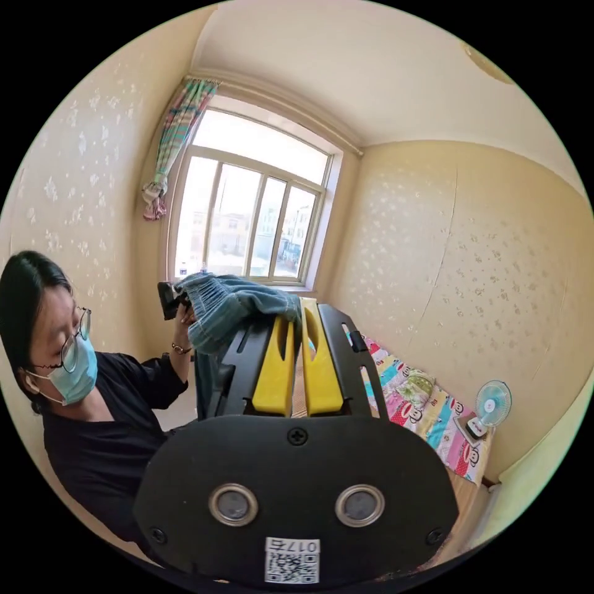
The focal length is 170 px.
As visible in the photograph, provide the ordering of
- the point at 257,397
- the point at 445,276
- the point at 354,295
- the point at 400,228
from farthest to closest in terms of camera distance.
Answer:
the point at 354,295, the point at 400,228, the point at 445,276, the point at 257,397

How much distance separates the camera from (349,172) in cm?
185.1

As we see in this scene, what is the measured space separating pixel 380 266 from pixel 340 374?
6.429 feet

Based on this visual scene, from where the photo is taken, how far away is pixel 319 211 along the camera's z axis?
2.043 metres

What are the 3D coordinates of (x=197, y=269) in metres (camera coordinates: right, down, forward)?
(-1.008, -0.332, 1.523)

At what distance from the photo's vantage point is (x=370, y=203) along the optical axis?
1.797 m

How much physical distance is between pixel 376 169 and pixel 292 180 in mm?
1078

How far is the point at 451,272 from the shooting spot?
117.0cm

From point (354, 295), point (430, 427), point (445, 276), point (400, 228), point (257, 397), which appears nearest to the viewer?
point (257, 397)

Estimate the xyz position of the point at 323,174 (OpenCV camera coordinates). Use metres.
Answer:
(0.318, -1.698, 1.926)

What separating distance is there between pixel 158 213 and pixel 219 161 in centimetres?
76.5

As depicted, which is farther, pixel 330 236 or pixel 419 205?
pixel 330 236

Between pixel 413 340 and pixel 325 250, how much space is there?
143.8 centimetres

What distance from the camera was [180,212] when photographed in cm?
122.9

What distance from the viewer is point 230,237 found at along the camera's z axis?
1626 millimetres

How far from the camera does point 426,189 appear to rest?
124.6 cm

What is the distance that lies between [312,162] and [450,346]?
8.327 ft

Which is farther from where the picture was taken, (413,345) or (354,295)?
(354,295)

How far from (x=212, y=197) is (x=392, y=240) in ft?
6.151

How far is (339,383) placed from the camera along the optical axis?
0.067m

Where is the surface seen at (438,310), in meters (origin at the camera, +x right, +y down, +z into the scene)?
(1.269, 0.070, 1.285)

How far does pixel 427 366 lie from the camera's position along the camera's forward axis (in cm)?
132.9

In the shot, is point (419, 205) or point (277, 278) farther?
point (277, 278)
